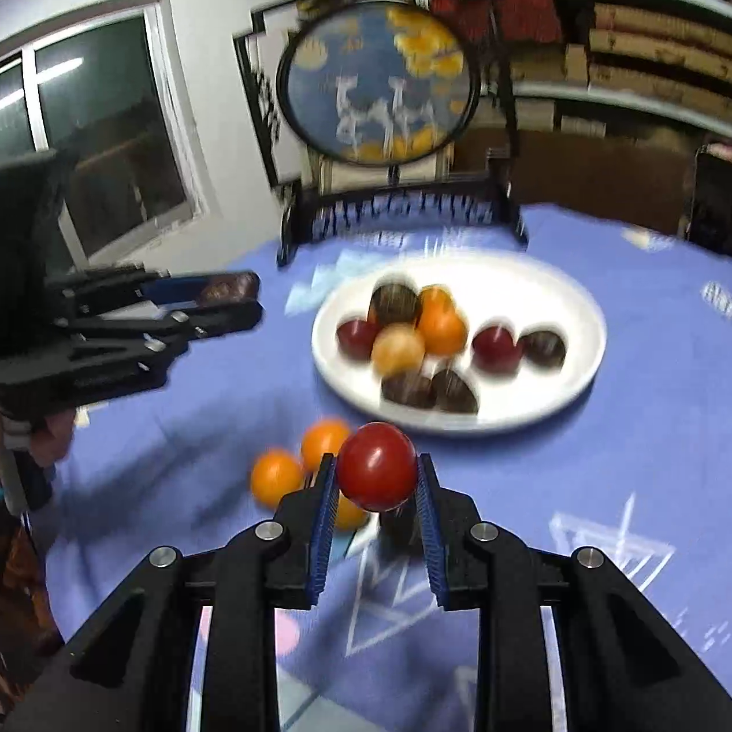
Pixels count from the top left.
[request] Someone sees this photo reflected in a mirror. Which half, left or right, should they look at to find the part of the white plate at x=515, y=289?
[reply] Left.
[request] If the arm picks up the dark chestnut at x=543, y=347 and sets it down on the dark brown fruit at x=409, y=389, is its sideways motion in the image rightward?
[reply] No.
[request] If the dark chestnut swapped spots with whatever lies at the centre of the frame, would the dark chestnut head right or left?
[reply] Left.
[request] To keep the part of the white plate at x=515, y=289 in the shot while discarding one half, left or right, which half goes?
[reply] Left.
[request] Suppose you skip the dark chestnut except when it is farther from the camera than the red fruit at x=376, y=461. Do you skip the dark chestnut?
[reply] No.
